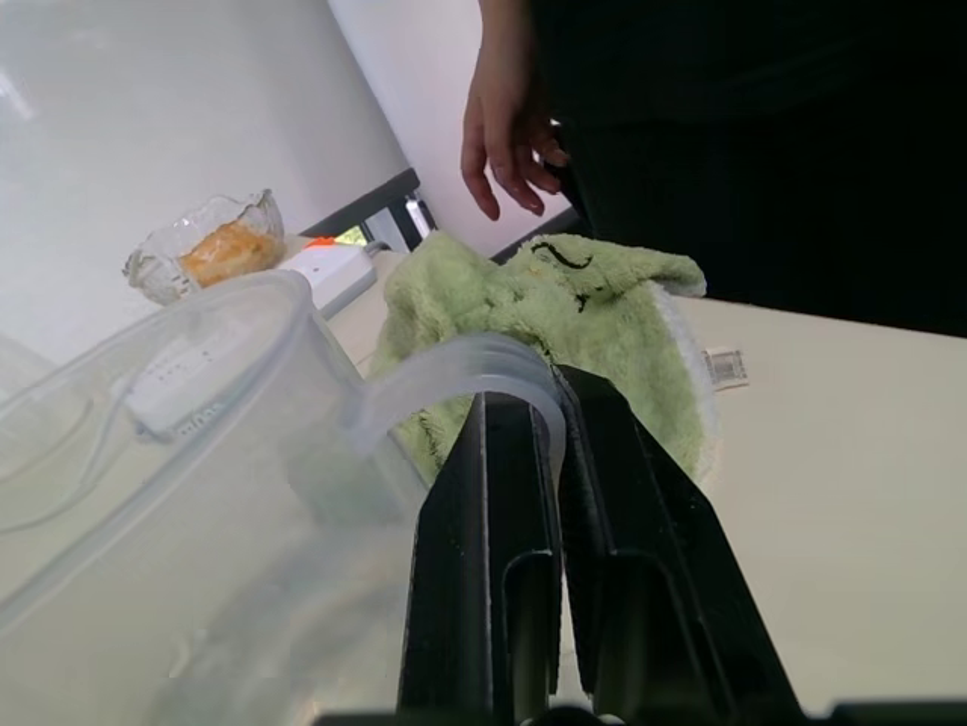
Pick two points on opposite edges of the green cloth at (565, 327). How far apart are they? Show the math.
Actual span ~ 10.5 cm
Edge pixels: (393, 275), (684, 364)
Span in pixels = sqrt((684 - 393)**2 + (364 - 275)**2) = 304 px
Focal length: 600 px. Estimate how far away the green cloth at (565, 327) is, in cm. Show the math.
Distance = focal length * actual span / span in pixels = 600 * 10.5 / 304 = 20.7 cm
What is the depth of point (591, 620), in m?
0.06
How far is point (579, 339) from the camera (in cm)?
21.1
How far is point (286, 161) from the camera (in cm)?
82.4
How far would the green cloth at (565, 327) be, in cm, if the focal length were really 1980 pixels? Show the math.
Distance = focal length * actual span / span in pixels = 1980 * 10.5 / 304 = 68.4 cm
